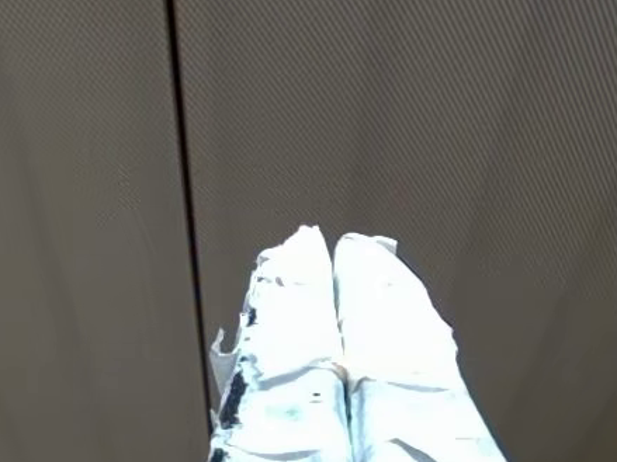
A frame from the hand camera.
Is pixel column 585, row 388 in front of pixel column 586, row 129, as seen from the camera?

nope

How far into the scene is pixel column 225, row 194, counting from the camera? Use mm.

307 mm

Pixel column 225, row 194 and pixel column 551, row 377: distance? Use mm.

190 mm

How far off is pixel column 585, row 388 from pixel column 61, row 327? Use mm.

236 mm

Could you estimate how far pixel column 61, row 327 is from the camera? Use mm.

364 mm

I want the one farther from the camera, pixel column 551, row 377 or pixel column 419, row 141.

pixel column 551, row 377

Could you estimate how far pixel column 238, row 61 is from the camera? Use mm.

264 mm

